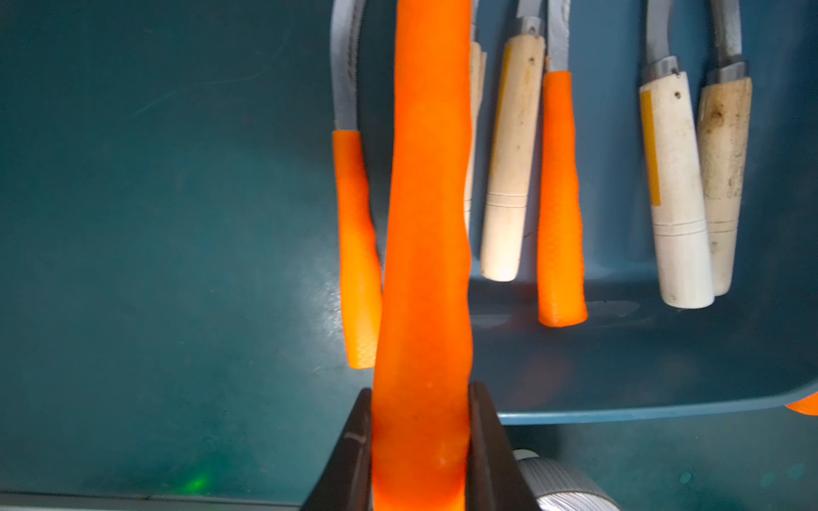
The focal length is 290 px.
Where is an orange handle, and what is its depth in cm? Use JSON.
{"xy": [560, 267], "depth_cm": 17.8}
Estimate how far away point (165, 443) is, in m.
0.23
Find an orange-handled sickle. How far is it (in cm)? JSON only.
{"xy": [421, 430], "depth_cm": 7.4}
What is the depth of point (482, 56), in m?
0.16
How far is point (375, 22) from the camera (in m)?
0.16
